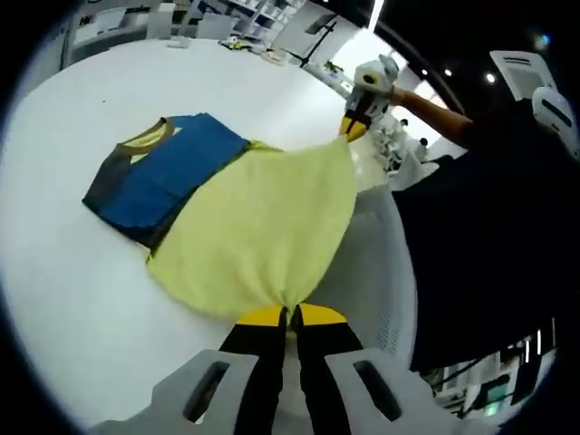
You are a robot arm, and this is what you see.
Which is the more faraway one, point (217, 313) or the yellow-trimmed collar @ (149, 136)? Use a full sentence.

Comparing point (217, 313) with the yellow-trimmed collar @ (149, 136), the object at greater depth is the yellow-trimmed collar @ (149, 136).

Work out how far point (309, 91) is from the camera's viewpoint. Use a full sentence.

In this image, the depth of point (309, 91) is roughly 103.9 cm.

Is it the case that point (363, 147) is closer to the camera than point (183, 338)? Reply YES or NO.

NO

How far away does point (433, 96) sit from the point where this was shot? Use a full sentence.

The camera is separated from point (433, 96) by 360.1 cm.

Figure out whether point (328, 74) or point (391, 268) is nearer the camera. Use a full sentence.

Checking point (391, 268) against point (328, 74), the one with less depth is point (391, 268).

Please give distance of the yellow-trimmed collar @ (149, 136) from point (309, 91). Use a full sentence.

distance from the yellow-trimmed collar @ (149, 136) to point (309, 91) is roughly 107.7 cm

